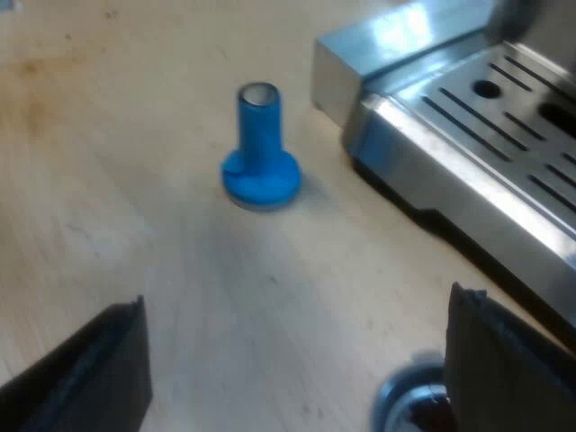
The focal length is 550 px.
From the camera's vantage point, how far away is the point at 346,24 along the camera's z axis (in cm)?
48.7

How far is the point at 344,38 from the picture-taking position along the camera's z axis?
38.2cm

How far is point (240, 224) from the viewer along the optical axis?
1.094ft

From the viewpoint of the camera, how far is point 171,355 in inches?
10.87

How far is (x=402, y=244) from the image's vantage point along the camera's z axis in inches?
13.07

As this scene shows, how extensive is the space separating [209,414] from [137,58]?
0.962ft

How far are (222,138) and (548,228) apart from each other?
0.215 m

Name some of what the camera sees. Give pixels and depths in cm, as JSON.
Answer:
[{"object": "blue tamper", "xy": [262, 153], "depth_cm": 32.0}]

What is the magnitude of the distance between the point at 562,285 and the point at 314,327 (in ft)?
0.414

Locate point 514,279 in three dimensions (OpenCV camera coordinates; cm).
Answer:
(12.5, 3.1, 31.7)

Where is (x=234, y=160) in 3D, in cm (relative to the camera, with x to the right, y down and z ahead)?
(-3.8, -4.0, 33.5)

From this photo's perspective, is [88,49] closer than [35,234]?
No

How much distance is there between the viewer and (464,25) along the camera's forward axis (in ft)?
1.317

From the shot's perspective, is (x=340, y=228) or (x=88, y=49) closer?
(x=340, y=228)

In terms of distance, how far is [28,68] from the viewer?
41.7cm

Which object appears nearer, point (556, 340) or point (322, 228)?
point (556, 340)

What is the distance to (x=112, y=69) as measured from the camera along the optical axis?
1.389ft

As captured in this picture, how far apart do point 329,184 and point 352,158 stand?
0.098ft
